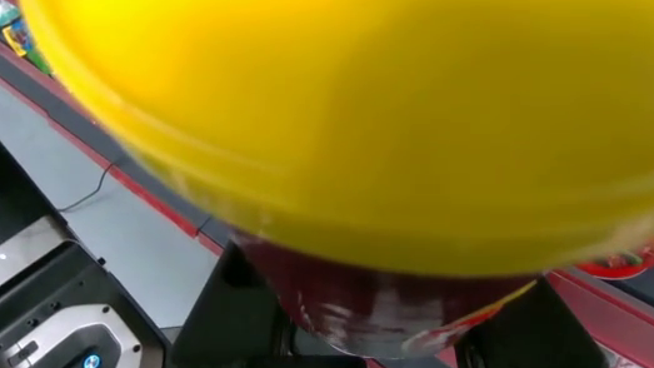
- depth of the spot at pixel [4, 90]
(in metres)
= 1.680
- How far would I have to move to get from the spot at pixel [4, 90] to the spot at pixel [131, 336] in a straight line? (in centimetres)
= 178.3
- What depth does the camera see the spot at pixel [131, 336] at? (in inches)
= 16.3
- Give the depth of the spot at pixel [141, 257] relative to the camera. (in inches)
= 52.4
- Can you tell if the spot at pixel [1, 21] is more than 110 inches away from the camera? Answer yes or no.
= No.
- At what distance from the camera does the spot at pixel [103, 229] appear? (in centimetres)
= 139.3
